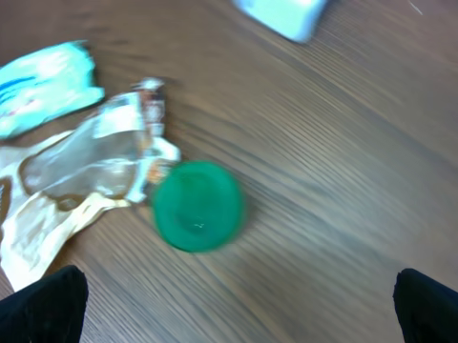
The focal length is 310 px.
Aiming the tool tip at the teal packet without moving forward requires 0.209 m left and 0.019 m up.
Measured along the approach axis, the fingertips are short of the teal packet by 0.243 m.
